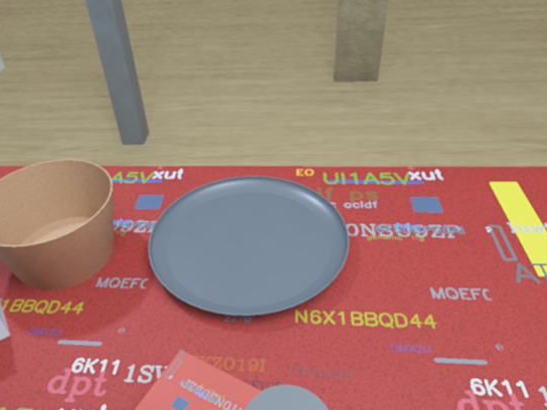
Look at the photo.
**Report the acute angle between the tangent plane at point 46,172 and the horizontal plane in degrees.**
About 79 degrees

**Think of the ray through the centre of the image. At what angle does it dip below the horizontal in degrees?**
About 39 degrees

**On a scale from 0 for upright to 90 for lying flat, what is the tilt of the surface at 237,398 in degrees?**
About 90 degrees

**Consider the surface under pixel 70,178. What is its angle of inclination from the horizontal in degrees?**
About 78 degrees

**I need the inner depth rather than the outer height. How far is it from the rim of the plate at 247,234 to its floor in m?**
About 0.009 metres

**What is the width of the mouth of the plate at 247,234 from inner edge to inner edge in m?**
About 0.173 metres

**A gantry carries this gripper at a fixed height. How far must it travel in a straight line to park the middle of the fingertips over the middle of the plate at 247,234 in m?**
About 0.246 metres

